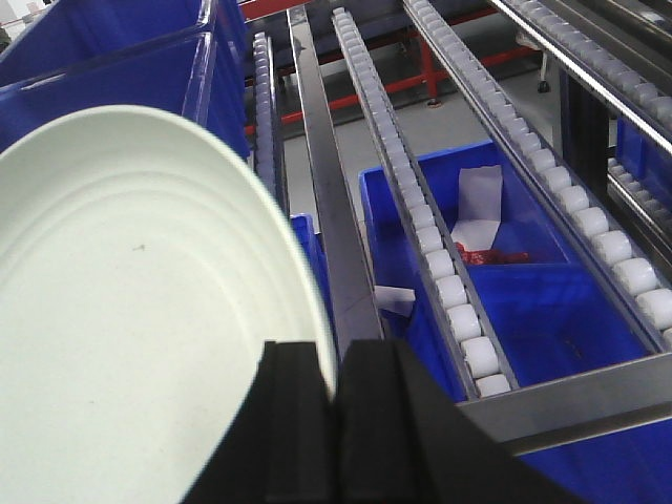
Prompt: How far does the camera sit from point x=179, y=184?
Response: Depth: 191mm.

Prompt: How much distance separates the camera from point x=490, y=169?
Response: I'd estimate 1266mm.

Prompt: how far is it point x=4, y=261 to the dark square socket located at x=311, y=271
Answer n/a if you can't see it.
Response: n/a

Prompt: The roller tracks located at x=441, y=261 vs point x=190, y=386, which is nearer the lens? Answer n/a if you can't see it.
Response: Point x=190, y=386 is the nearer one.

